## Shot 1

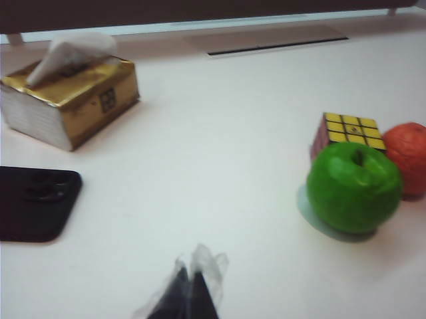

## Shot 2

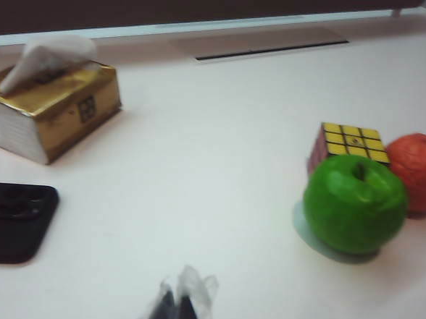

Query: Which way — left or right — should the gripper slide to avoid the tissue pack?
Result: Right.
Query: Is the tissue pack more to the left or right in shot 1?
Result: Left.
